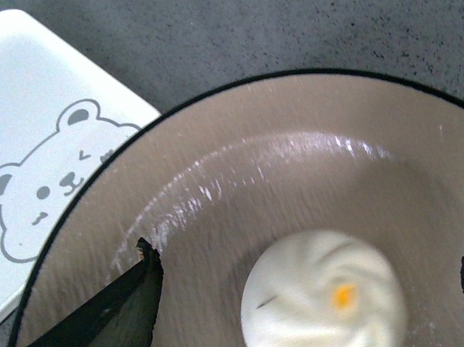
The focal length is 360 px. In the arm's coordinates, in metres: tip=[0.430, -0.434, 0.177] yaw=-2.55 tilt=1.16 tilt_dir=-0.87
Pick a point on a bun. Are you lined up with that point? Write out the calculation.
Bun: pixel (323, 313)
Going straight down, the gripper lands at: (314, 290)
Gap right in the image ≈ 0.002 m
Gap up in the image ≈ -0.007 m
Image right, in the arm's axes = (cos(yaw), sin(yaw)) = (cos(-2.55), sin(-2.55)) = (-0.830, -0.558)
Image up, in the arm's axes = (-sin(yaw), cos(yaw)) = (0.558, -0.830)
Move = gap right × image right + gap up × image up = 0.002 × (-0.830, -0.558) + (-0.007) × (0.558, -0.830) = (-0.006, 0.005) m
Target = tip + move = (0.430, -0.434) + (-0.006, 0.005) = (0.424, -0.429) m
Length of the move = √((-0.006)² + 0.005²) = 0.008 m
Lined up (within 0.02 m)? 0.008 < 0.02, so yes
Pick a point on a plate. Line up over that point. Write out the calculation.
Plate: pixel (256, 178)
Going straight down, the gripper lands at: (314, 290)
Gap right in the image ≈ -0.027 m
Gap up in the image ≈ 0.065 m
Image right, in the arm's axes = (cos(yaw), sin(yaw)) = (cos(-2.55), sin(-2.55)) = (-0.830, -0.558)
Image up, in the arm's axes = (-sin(yaw), cos(yaw)) = (0.558, -0.830)
Move = gap right × image right + gap up × image up = -0.027 × (-0.830, -0.558) + 0.065 × (0.558, -0.830) = (0.059, -0.039) m
Target = tip + move = (0.430, -0.434) + (0.059, -0.039) = (0.489, -0.473) m
Length of the move = √(0.059² + (-0.039)²) = 0.071 m
Lined up already (within 0.02 m)? 0.071 ≥ 0.02, so no
